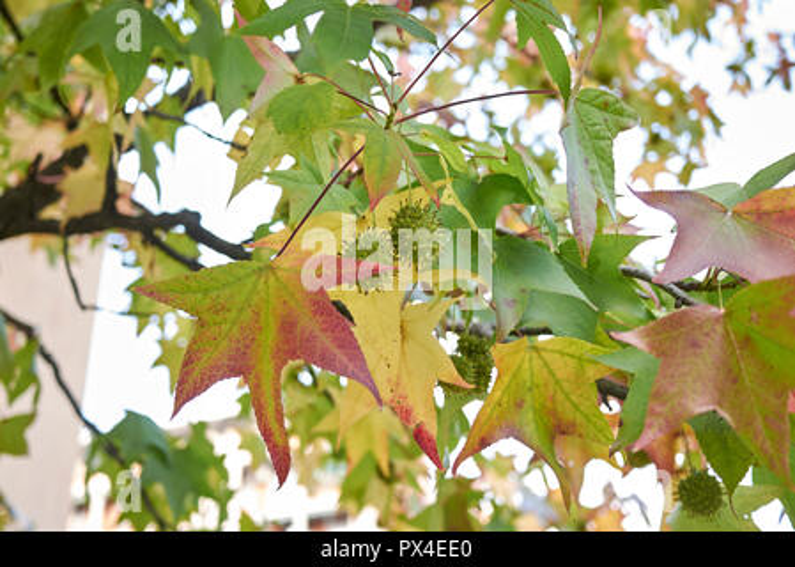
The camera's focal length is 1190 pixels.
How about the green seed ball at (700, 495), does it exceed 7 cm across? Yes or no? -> No
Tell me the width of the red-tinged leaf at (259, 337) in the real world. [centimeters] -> 14.5 cm
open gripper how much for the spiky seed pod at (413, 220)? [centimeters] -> 3.0 cm
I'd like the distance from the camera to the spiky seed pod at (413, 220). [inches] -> 27.2 in
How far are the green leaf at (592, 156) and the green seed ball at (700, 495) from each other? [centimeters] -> 31.0 cm
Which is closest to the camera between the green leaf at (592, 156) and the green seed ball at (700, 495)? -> The green leaf
